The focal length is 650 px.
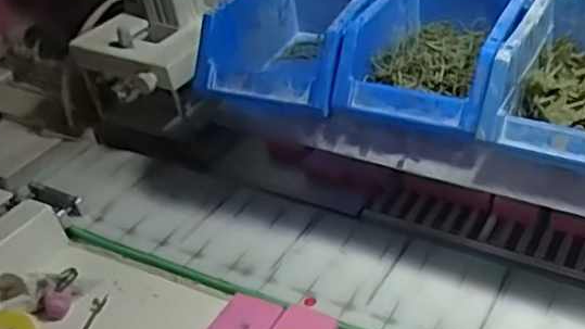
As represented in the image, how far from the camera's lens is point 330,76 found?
1.732ft

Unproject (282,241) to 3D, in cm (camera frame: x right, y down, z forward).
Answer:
(-0.6, 7.1, 60.0)

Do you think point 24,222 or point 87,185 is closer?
point 24,222

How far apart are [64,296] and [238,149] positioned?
0.779 feet

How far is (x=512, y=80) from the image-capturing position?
0.475 m

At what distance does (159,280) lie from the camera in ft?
1.943

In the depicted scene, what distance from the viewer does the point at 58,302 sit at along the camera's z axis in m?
0.578

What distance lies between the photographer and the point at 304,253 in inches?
23.10

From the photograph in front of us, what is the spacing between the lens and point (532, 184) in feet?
1.559

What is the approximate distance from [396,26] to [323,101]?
0.113 meters

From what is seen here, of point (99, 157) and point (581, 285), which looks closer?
point (581, 285)

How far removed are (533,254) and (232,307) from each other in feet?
0.877

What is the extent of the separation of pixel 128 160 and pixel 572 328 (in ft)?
1.616

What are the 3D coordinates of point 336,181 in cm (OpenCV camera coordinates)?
(4.8, 1.8, 66.5)

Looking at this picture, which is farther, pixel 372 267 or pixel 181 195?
pixel 181 195

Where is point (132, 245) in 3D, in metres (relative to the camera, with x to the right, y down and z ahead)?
(-0.138, 0.076, 0.623)

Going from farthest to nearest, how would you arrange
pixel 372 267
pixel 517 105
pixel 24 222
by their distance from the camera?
pixel 24 222 → pixel 372 267 → pixel 517 105

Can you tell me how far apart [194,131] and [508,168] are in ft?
1.255

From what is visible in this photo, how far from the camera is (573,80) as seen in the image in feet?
1.649

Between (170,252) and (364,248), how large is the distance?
173 mm

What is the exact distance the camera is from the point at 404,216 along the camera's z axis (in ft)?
2.030

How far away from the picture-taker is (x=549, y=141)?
0.441 meters

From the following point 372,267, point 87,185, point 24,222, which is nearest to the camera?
point 372,267
